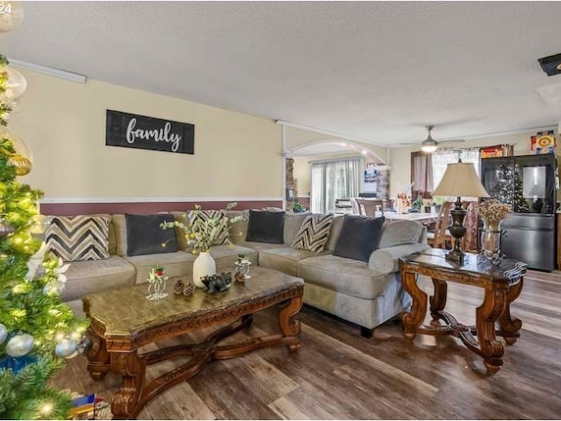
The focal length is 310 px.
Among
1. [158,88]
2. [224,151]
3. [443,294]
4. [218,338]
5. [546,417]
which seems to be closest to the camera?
[546,417]

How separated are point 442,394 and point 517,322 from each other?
1.17 metres

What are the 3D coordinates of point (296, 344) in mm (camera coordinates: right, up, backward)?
(117, -980, -2262)

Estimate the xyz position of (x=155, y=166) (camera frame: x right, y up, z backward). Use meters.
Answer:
(-1.53, 0.54, -3.79)

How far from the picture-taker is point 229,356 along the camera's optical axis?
2.12m

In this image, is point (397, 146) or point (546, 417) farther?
point (397, 146)

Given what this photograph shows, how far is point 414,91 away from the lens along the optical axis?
11.5 feet

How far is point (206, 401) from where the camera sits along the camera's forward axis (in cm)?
171

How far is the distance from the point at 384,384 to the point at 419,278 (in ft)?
3.94

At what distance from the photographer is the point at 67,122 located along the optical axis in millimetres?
3160

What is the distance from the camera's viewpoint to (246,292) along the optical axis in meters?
2.05

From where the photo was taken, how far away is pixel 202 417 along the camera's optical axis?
62.5 inches

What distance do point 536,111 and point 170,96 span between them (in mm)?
4861

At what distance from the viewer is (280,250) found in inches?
136

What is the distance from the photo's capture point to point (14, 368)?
3.29 feet

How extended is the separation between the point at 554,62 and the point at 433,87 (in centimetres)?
101

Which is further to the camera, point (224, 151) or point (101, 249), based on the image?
point (224, 151)

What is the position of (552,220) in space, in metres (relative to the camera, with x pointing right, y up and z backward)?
(4.04, -0.15, -4.62)

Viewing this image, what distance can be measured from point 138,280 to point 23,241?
180 cm

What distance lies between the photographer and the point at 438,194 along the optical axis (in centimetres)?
241

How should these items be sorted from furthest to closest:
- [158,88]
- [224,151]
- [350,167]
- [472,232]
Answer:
1. [350,167]
2. [472,232]
3. [224,151]
4. [158,88]

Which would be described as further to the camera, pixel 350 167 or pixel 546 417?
pixel 350 167

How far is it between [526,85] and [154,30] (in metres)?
3.63
